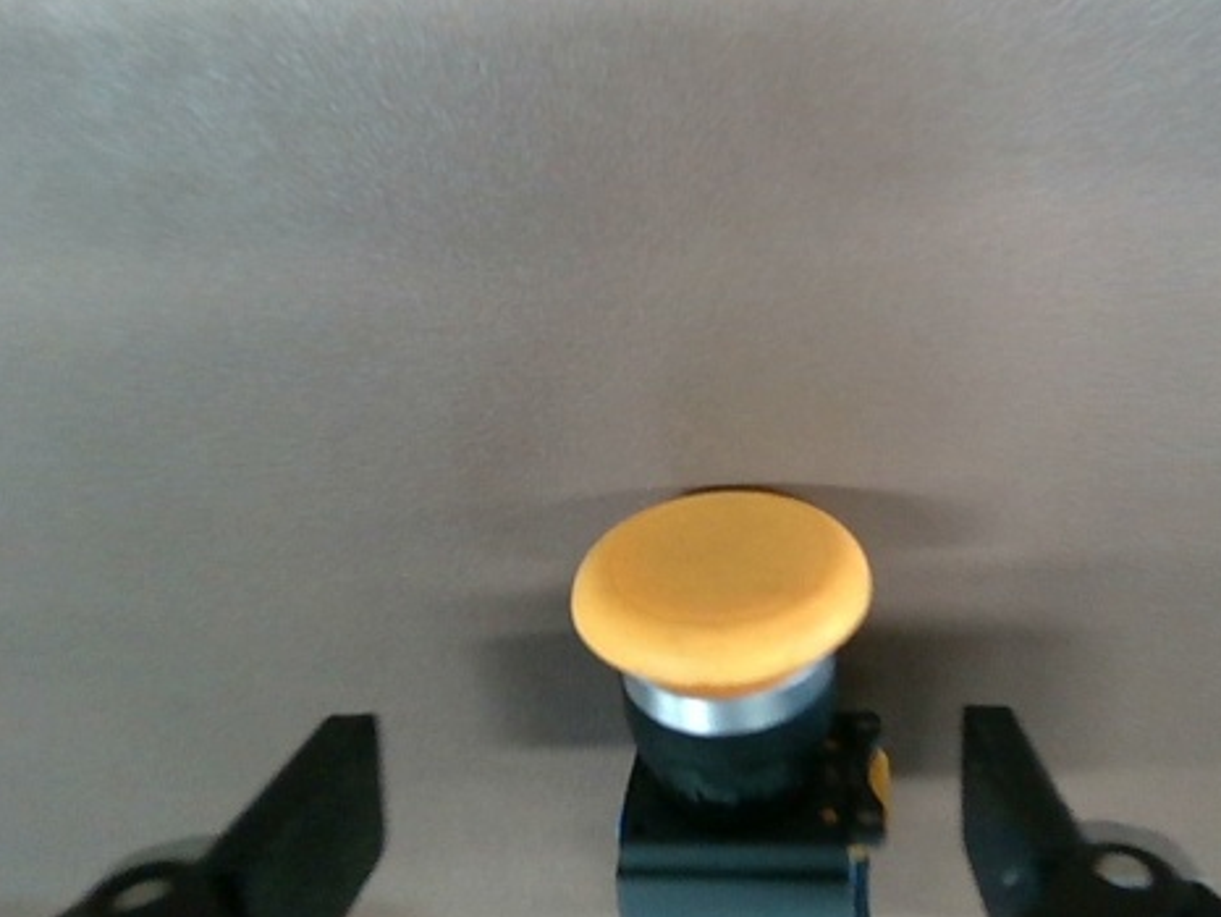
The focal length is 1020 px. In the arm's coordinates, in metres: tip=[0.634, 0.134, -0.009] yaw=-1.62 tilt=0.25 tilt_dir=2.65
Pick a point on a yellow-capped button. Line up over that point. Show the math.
Yellow-capped button: pixel (721, 590)
Spot straight below the gripper: (675, 735)
Error right in the picture ~ 0.012 m
Error up in the picture ~ 0.042 m
Picture right, in the arm's axes = (cos(yaw), sin(yaw)) = (cos(-1.62), sin(-1.62)) = (-0.049, -0.999)
Picture up, in the arm's axes = (-sin(yaw), cos(yaw)) = (0.999, -0.049)
Move = error right * picture right + error up * picture up = 0.012 * (-0.049, -0.999) + 0.042 * (0.999, -0.049) = (0.041, -0.014) m
Goal = tip + move = (0.634, 0.134) + (0.041, -0.014) = (0.675, 0.120) m
Length of the move = sqrt(0.041**2 + (-0.014)**2) = 0.043 m
Lined up before moving (within 0.02 m)? 0.043 >= 0.02, so no
